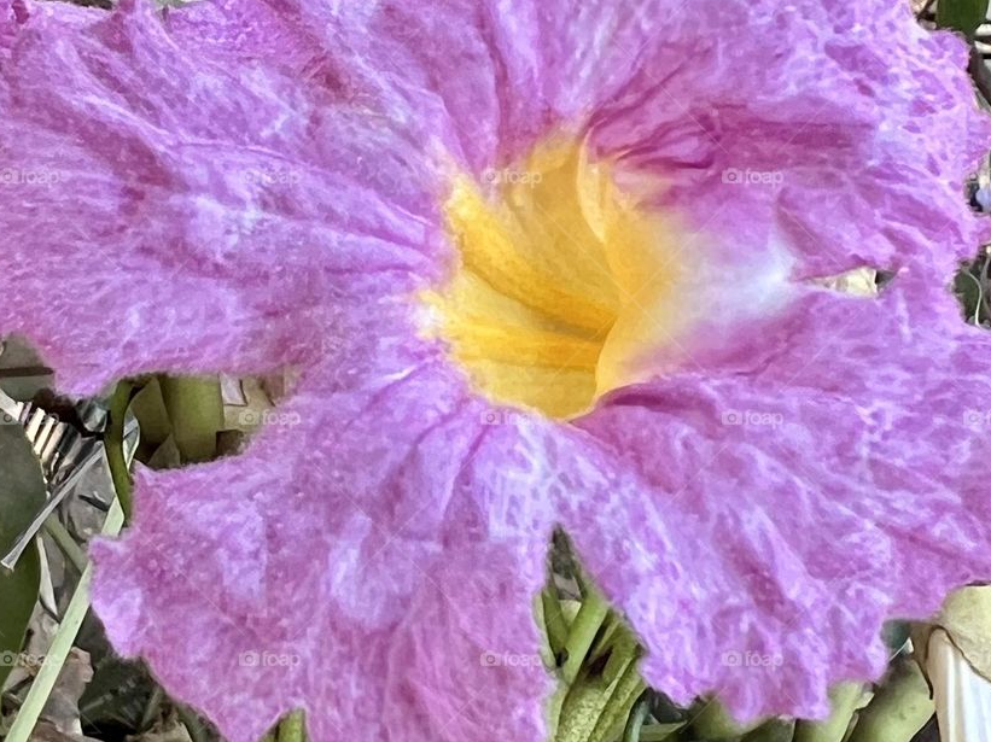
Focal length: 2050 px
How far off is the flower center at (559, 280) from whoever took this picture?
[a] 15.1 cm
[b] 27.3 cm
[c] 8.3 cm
a
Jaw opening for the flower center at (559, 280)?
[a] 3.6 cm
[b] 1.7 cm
b
